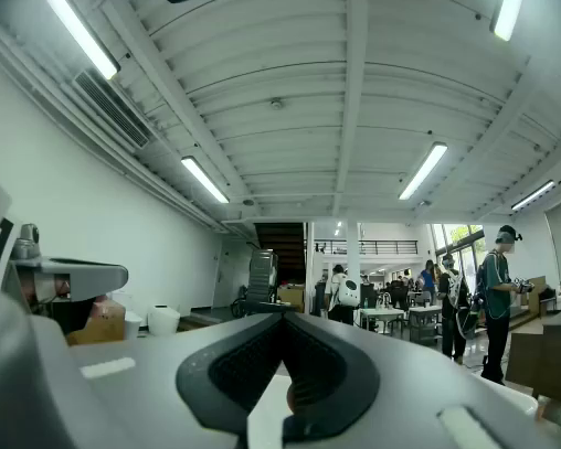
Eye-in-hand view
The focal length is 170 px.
Comparing how far pixel <212, 110> and pixel <283, 211> are from the camera, the farther is pixel <283, 211>.
Along the camera's viewing axis, pixel <325, 107> is 4.9 feet out.
Looking through the camera, pixel <149, 116> is about 5.1 feet away.
Between pixel <257, 110> and pixel <369, 232>, the one more in the foreground is pixel <257, 110>.
Measured from the camera, pixel <403, 138> is 5.3 feet away.
In the real scene, pixel <369, 232> and pixel <212, 110> are separated by 17.6 feet, point to point.
